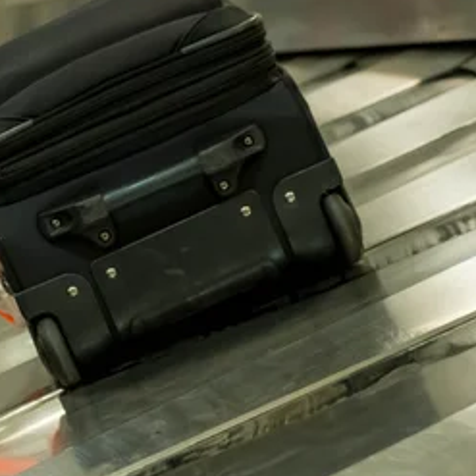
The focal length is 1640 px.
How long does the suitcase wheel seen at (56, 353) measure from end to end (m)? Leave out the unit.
0.07
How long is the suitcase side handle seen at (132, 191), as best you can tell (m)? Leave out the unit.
0.24
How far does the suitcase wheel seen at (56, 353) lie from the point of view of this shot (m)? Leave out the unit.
1.61
